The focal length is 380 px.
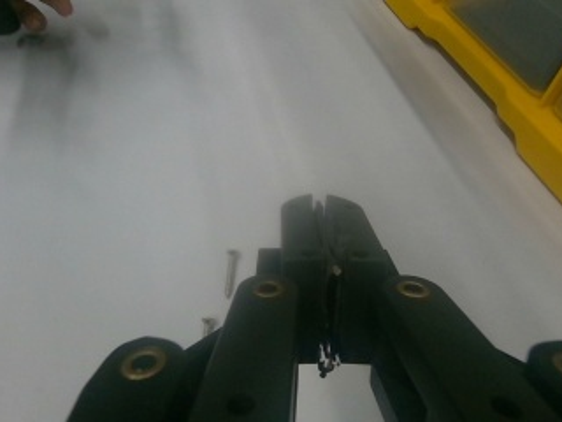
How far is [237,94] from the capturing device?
0.28 metres

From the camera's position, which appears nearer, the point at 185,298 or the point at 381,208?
the point at 185,298

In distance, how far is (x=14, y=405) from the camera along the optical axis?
0.17 meters

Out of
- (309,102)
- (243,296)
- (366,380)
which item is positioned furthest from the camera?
(309,102)

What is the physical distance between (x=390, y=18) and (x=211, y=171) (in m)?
0.21

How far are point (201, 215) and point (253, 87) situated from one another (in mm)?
114

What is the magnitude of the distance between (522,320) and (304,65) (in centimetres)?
21.8

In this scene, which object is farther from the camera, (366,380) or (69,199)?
(69,199)

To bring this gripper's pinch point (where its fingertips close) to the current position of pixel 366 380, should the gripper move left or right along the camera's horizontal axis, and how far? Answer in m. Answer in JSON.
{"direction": "right", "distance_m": 0.028}

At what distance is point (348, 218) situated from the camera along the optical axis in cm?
9.5

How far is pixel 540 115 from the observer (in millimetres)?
213

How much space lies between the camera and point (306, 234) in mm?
89

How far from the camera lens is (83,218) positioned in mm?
220

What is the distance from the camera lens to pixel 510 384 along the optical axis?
1.99 inches

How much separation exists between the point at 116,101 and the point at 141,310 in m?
0.17

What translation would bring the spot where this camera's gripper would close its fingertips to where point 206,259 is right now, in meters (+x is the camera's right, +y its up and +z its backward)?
(-0.048, -0.019, -0.089)

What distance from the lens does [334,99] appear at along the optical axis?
0.875 ft

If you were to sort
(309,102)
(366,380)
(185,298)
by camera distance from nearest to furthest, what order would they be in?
(366,380) → (185,298) → (309,102)

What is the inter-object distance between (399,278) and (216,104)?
0.737 ft

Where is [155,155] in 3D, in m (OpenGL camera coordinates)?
(-0.081, 0.036, -0.245)

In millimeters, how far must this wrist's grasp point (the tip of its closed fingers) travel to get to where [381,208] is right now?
112

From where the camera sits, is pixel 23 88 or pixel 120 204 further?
pixel 23 88

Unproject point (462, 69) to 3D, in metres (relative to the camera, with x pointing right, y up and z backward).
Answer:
(0.133, 0.103, -0.277)

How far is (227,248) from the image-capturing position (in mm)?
205

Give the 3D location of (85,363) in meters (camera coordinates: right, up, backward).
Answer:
(-0.090, -0.070, -0.175)

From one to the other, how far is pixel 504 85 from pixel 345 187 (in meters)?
0.12

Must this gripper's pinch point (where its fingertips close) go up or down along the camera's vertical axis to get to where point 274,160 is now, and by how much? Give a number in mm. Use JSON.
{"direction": "up", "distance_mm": 38}
